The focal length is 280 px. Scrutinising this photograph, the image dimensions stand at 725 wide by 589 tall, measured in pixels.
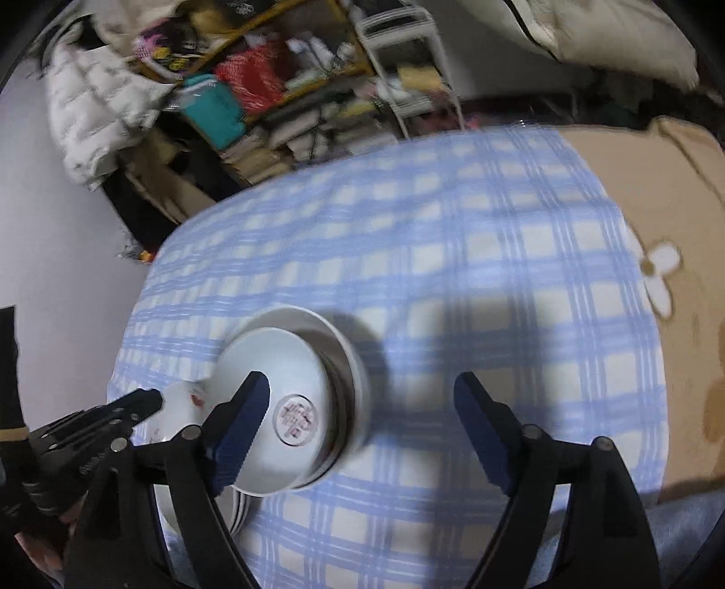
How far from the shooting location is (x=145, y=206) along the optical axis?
867mm

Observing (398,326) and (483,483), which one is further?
(398,326)

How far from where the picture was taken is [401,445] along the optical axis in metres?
0.182

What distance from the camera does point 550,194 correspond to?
0.694 ft

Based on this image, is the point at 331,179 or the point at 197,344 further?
the point at 331,179

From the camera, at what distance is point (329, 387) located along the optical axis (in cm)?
15.6

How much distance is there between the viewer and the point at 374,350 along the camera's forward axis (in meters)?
0.225

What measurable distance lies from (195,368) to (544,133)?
0.550 m

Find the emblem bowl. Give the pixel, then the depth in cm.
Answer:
(281, 408), 20.1 cm

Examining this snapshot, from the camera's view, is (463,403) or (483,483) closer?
(463,403)

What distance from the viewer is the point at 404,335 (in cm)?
22.0

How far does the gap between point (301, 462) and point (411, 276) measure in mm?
174

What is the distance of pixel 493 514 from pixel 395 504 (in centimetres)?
7.1

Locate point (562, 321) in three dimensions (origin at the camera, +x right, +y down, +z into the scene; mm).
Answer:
(147, 15, 166)

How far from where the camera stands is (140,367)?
1.187ft

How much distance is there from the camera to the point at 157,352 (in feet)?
1.159

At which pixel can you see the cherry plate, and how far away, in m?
(181, 408), 0.262 m

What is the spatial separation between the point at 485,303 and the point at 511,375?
0.059 metres

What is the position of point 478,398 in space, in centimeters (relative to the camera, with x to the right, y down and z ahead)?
(4.1, 3.5, 8.9)
